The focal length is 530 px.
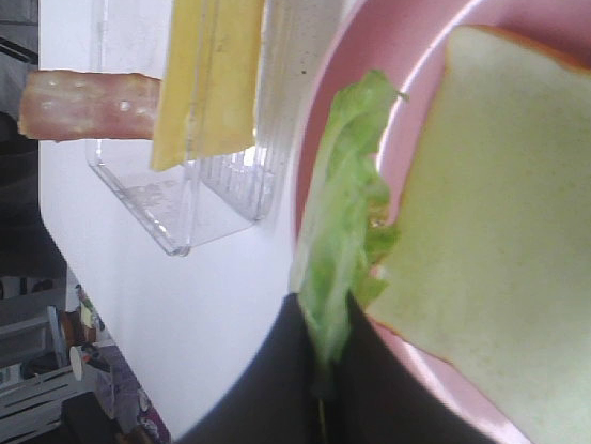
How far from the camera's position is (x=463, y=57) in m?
0.15

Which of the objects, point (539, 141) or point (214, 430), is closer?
point (214, 430)

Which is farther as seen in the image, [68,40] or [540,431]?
[68,40]

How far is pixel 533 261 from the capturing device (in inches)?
5.59

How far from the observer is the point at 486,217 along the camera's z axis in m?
0.15

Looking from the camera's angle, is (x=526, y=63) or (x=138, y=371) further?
(x=138, y=371)

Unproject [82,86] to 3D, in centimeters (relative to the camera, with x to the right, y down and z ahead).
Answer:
(-12.7, -8.1, 32.1)

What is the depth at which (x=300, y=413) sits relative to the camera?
0.07 m

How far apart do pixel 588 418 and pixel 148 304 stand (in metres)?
0.35

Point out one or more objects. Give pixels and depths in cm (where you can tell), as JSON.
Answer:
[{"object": "bread", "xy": [523, 232], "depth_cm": 14.3}, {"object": "leaf", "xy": [343, 222]}]

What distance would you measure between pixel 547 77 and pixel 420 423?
4.00 inches

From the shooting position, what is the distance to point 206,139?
0.806 ft

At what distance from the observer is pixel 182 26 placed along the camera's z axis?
201 millimetres

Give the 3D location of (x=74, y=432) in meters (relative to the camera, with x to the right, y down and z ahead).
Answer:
(-0.201, 0.191, 0.508)

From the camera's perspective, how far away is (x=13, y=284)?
11.469ft

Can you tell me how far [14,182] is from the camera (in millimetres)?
1567

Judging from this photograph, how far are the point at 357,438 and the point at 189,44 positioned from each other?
17.7 cm

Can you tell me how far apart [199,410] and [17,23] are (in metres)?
2.09
